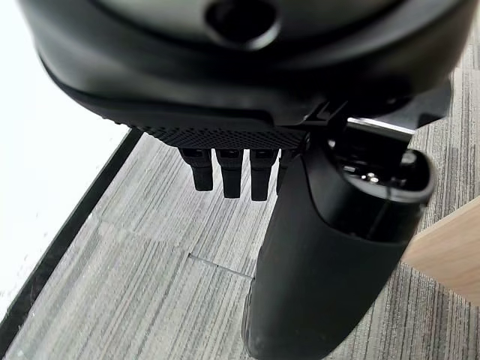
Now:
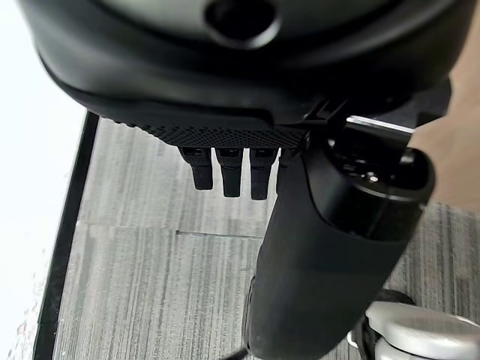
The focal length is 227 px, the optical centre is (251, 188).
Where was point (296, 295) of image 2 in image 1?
on the gripper
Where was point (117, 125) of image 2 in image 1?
hidden
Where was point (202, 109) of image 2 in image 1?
on the gripper
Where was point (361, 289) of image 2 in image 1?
on the gripper
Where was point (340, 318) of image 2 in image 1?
on the gripper
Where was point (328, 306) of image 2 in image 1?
on the gripper
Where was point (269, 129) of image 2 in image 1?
on the gripper
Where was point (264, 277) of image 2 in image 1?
on the gripper
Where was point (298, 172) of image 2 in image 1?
on the gripper
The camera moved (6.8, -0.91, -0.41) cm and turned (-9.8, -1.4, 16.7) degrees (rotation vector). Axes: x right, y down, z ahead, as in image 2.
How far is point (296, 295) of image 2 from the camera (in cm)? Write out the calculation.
Same point in image 1: it moves with the camera, so can't triangulate
Depth by eye: about 7.2 cm
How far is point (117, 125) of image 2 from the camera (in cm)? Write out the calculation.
Same point in image 1: hidden, so can't triangulate
Depth by eye: about 48.6 cm
